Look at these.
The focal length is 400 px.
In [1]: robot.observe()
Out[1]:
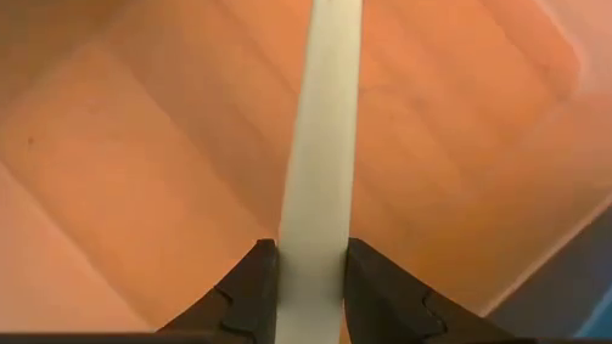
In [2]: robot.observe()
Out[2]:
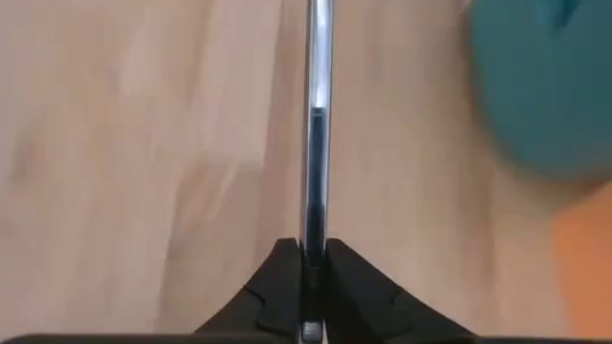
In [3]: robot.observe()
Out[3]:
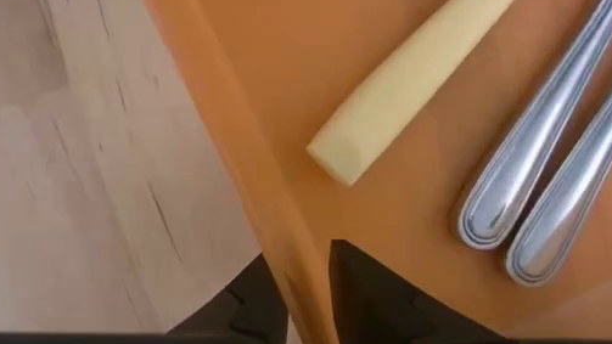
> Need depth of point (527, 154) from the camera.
12.8 centimetres
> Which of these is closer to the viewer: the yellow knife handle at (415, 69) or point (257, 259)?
Point (257, 259)
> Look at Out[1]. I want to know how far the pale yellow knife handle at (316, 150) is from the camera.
9.7 centimetres
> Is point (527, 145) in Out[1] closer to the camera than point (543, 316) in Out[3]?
Nope
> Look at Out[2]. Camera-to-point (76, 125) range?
21.2 centimetres
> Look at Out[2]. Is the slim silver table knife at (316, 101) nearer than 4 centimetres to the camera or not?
Nope
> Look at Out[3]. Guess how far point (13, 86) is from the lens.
11.9 centimetres
